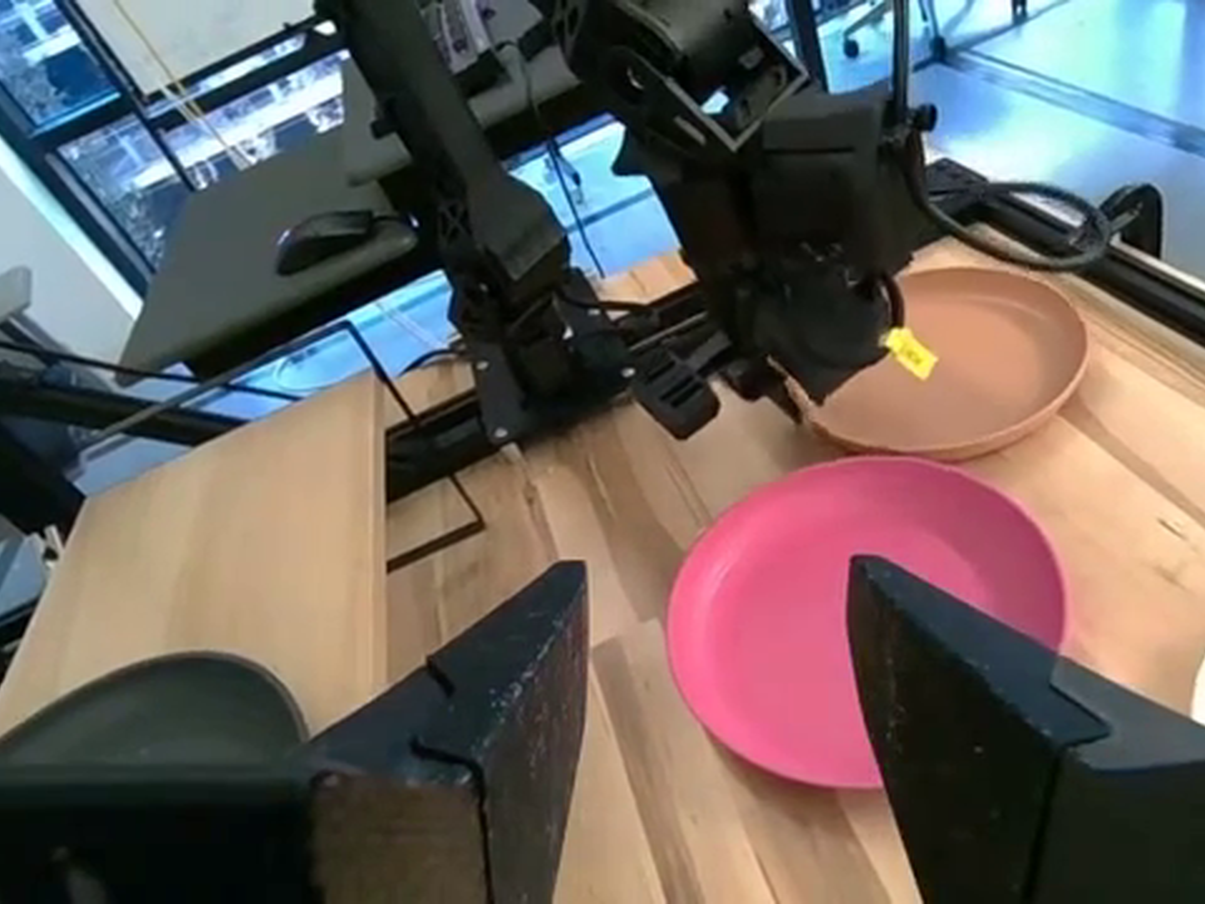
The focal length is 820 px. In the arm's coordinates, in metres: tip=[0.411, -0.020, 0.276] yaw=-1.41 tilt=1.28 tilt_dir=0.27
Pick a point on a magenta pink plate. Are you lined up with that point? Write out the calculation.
Magenta pink plate: pixel (759, 644)
Where the gripper would land if it went straight down: below the image
Gap right in the image ~ -0.042 m
Gap up in the image ~ 0.204 m
Image right, in the arm's axes = (cos(yaw), sin(yaw)) = (cos(-1.41), sin(-1.41)) = (0.160, -0.987)
Image up, in the arm's axes = (-sin(yaw), cos(yaw)) = (0.987, 0.160)
Move = gap right * image right + gap up * image up = -0.042 * (0.160, -0.987) + 0.204 * (0.987, 0.160) = (0.195, 0.074) m
New position = tip + move = (0.411, -0.020) + (0.195, 0.074) = (0.606, 0.054) m
Length of the move = sqrt(0.195**2 + 0.074**2) = 0.209 m
Lined up (within 0.02 m)? 0.209 >= 0.02, so no
